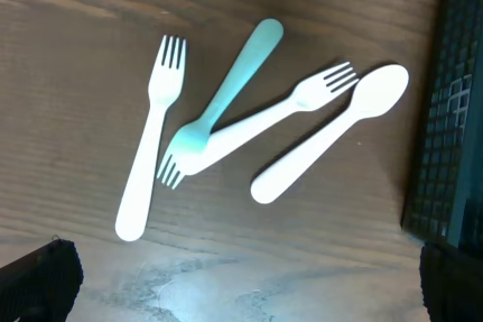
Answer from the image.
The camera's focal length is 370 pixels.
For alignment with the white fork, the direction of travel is left.
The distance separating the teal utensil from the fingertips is 22 centimeters.
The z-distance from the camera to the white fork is 29 centimeters.
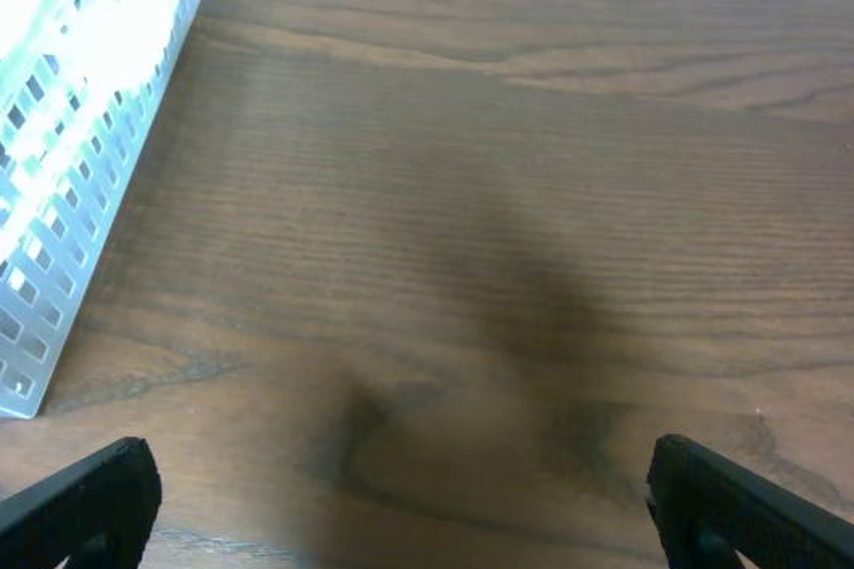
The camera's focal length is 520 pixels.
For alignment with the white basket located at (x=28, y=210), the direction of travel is left.
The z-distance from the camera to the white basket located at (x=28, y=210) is 17 centimeters.
